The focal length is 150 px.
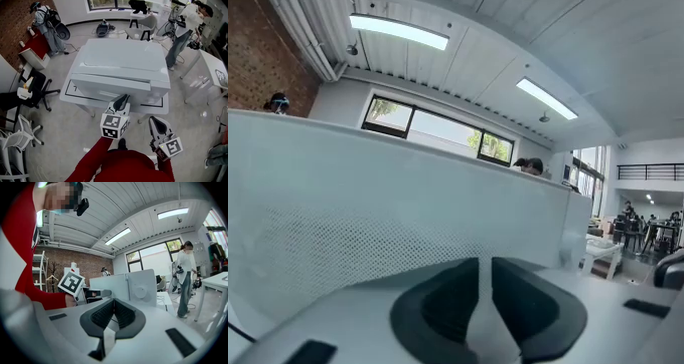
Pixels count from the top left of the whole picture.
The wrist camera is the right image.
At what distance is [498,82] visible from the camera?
223.7cm

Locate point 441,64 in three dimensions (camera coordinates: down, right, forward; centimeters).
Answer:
(-191.1, -31.1, 216.5)

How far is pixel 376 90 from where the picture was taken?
107.55 inches

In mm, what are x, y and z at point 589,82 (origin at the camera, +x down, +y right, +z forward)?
(-1504, 1839, 1432)

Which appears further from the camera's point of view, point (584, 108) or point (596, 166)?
point (596, 166)

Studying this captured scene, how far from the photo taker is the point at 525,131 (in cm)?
354.5

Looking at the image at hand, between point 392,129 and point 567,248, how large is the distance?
345.2 centimetres

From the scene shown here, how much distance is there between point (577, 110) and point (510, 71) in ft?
4.93

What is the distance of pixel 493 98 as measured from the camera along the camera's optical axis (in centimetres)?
276.3

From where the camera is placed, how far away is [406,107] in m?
3.11

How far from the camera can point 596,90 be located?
1.48 m

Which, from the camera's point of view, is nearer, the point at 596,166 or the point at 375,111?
the point at 375,111

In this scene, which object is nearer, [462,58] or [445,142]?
[462,58]

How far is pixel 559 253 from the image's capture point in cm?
14.2

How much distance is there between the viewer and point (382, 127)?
117.60 inches

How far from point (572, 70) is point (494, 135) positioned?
233.5 centimetres

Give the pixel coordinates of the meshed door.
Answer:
(382, 222)

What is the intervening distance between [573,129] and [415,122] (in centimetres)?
360.7
